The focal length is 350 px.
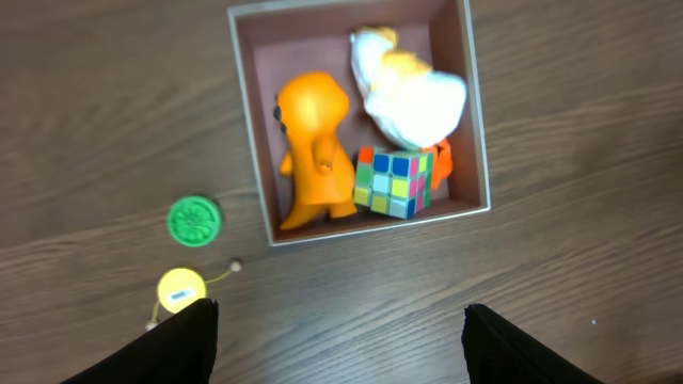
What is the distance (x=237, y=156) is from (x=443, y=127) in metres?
0.212

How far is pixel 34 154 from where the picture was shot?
356 mm

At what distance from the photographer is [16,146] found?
1.161ft

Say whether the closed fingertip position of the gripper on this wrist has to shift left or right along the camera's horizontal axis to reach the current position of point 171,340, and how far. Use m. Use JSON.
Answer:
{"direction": "left", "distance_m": 0.034}

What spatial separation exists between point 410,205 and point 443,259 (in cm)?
11.8

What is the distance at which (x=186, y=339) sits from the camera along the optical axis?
0.252ft

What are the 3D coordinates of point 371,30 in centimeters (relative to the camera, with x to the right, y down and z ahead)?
(2.7, -15.6, 33.0)

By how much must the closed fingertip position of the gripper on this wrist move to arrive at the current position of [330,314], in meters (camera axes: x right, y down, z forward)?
(-0.014, 0.104, 0.297)

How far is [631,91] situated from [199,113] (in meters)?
0.482

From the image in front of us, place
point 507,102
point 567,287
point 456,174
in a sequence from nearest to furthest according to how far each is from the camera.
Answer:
point 456,174
point 507,102
point 567,287

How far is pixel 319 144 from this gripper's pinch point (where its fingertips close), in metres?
0.228

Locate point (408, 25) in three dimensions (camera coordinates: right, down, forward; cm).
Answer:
(6.7, -17.3, 35.6)

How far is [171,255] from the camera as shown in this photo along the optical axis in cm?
37.5

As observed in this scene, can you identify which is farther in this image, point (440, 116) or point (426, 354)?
point (426, 354)

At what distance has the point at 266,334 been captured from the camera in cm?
39.0

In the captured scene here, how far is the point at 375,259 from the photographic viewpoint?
390 millimetres

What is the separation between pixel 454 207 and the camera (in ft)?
1.058

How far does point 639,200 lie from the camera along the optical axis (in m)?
0.404

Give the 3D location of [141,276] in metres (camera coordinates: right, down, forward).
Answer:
(-0.220, 0.091, 0.375)

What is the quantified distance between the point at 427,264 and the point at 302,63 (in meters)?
0.259

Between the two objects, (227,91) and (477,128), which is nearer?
(477,128)

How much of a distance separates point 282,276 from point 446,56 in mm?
285

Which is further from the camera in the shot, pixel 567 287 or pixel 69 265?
pixel 567 287

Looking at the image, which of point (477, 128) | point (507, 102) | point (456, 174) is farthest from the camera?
point (507, 102)

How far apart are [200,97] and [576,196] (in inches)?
17.13

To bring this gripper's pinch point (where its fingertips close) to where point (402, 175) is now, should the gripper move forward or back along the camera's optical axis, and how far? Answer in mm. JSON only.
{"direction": "forward", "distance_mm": 210}

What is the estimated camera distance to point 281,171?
0.363m
